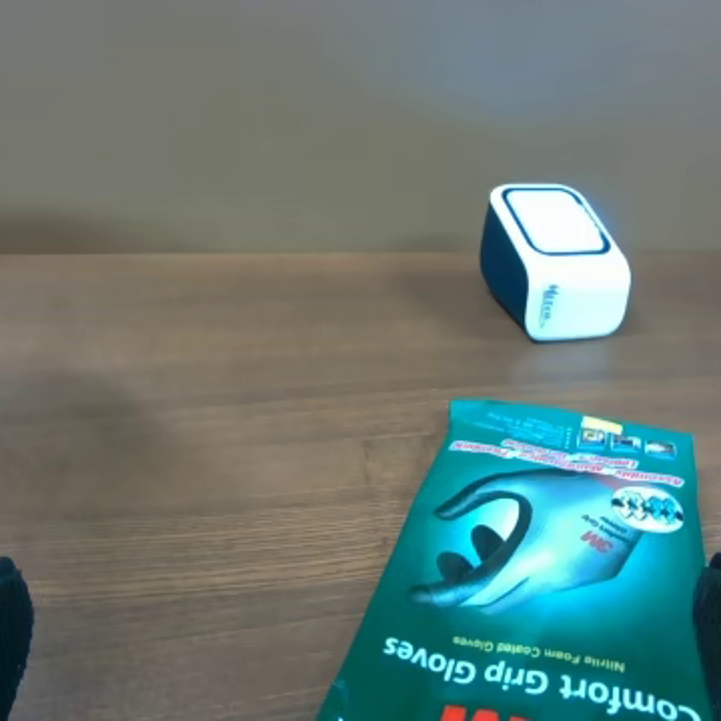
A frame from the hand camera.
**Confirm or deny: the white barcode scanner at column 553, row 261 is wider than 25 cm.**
no

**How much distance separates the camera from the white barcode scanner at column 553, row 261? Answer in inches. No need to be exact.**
19 in

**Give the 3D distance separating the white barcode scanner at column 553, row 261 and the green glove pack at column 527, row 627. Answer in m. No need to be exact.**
0.30 m

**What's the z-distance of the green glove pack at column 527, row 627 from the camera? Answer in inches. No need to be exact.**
10 in

